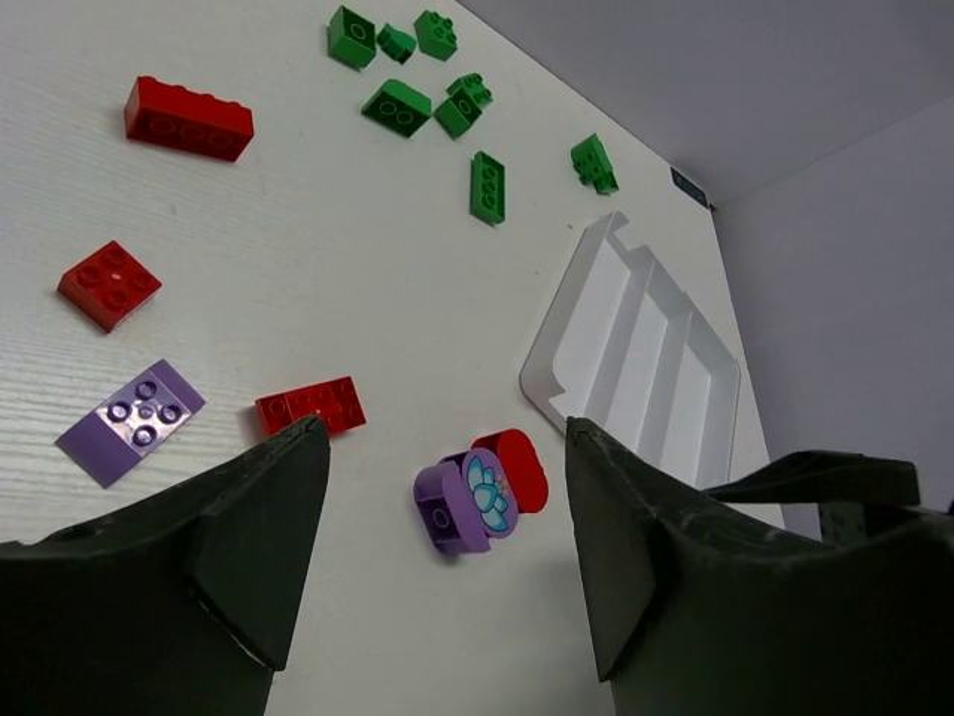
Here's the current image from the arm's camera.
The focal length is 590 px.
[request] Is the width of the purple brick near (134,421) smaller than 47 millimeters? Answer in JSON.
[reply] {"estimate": true}
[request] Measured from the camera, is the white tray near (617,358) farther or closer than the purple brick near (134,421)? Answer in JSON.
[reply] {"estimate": "farther"}
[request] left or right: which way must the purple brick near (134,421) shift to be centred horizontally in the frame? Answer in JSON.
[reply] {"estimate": "right"}
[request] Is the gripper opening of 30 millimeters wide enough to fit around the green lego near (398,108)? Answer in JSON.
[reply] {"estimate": false}
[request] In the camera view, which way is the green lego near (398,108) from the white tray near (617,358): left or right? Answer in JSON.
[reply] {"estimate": "left"}
